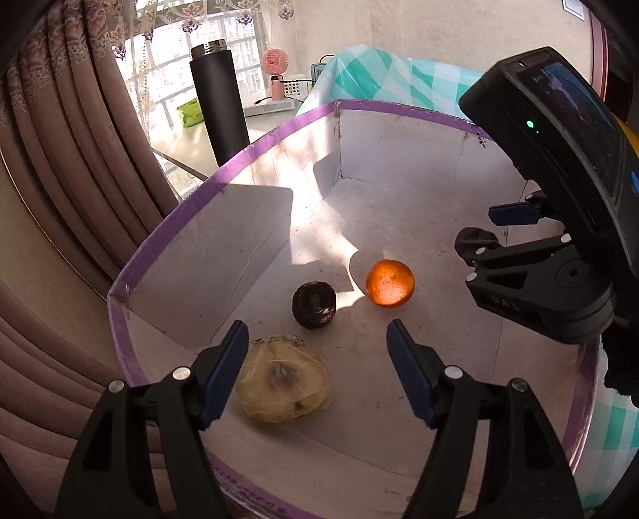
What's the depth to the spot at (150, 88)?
558 millimetres
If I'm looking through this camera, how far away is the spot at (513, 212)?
144 millimetres
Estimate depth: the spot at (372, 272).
203 millimetres
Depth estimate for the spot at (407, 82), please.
331 millimetres
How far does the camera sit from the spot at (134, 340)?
102 millimetres
